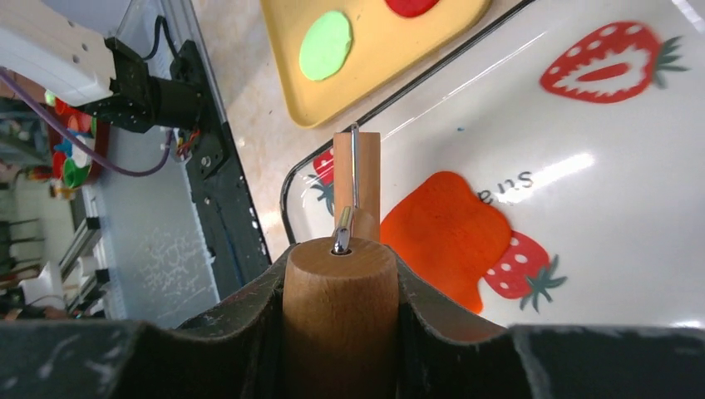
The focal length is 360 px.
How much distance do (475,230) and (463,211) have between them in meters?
0.017

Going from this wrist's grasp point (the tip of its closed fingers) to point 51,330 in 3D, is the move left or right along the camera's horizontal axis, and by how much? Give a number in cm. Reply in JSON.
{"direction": "left", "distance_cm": 2.5}

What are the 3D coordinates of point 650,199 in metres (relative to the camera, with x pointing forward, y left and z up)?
(0.201, -0.168, 0.001)

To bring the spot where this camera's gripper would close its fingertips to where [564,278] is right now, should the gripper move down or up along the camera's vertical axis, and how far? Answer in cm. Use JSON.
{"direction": "down", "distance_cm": 2.9}

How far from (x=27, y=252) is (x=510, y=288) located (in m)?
5.453

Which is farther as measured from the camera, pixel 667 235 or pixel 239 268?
pixel 239 268

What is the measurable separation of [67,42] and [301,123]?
8.86 inches

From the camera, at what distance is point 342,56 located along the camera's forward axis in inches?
13.22

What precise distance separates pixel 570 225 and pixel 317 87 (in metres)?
0.256

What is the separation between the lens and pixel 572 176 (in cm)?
22.5

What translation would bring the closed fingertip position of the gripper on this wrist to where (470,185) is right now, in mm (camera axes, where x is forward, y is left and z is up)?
(117, -91, 32)

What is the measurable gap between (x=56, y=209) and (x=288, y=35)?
192.69 inches

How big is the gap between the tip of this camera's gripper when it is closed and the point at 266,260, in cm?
29.7

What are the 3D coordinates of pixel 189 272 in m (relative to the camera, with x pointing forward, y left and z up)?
(0.532, 0.242, -0.105)

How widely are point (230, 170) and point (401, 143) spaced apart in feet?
0.848

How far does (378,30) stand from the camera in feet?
1.027

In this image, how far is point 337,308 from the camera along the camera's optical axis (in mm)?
82

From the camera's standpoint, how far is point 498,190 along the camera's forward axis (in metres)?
0.254

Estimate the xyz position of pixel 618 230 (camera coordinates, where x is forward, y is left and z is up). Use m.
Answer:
(0.210, -0.158, -0.017)

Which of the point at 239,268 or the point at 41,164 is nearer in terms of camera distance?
the point at 239,268

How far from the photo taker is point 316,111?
0.363 metres

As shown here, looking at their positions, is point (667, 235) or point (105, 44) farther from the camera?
point (105, 44)

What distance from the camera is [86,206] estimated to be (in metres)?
0.834

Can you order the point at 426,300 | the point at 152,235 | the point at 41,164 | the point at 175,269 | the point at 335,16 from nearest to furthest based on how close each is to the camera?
the point at 426,300
the point at 335,16
the point at 175,269
the point at 152,235
the point at 41,164

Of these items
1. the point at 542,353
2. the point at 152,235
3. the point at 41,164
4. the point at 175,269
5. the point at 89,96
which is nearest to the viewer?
the point at 542,353

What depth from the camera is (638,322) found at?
206mm

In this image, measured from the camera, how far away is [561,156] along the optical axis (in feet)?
0.747
